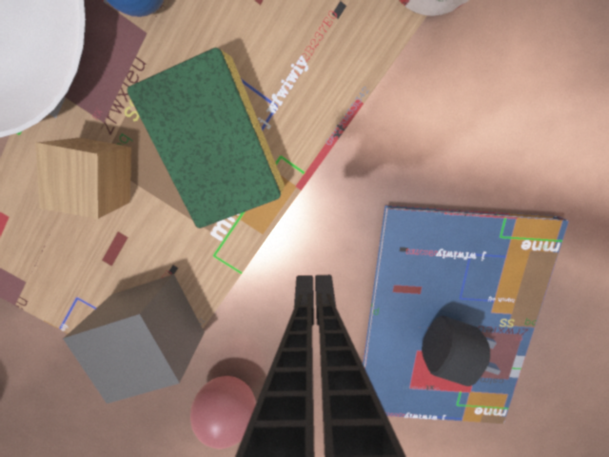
Please report the left/right offset of the cube at 137,340 from the gripper.
Left 12.3 centimeters.

how much the gripper must go left-right, up-down and front-back for touching the book?
Right 12.2 centimeters; down 5.8 centimeters; forward 10.5 centimeters.

Pick whichever of the block at 83,176 and the sponge at 208,137 is closer to the fingertips.
The sponge.

How far in the gripper's pointing direction does the cube at 137,340 lie beyond the fingertips?
Roughly 5.7 centimeters.

